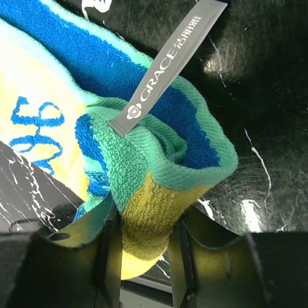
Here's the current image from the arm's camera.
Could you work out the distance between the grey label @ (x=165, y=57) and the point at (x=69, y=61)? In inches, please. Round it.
I'd say 3in.
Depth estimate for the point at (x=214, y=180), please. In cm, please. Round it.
Looks like 9cm.
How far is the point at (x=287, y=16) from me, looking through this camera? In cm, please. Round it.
9cm from the camera.
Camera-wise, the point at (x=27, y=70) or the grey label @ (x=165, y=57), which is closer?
It looks like the grey label @ (x=165, y=57) is nearer.
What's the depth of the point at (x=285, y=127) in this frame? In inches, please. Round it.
I'd say 4in.
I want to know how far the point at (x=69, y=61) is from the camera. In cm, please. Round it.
That's 14cm.
